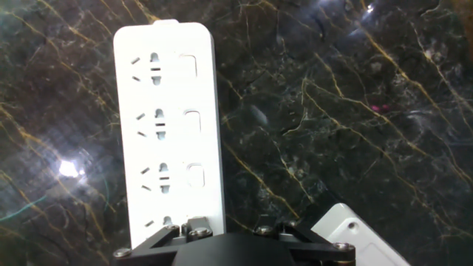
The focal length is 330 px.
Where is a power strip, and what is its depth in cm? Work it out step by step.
Pixel: (165, 65)
Opposite edges: (122, 136), (218, 128)
Apparent span = sqrt((218 - 122)^2 + (136 - 128)^2) = 96 px
Physical span: about 7.1 cm
Depth = focal length * physical span / apparent span = 330 * 7.1 / 96 = 24.4 cm
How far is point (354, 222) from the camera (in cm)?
21.4
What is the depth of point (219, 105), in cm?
27.4
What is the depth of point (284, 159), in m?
0.276
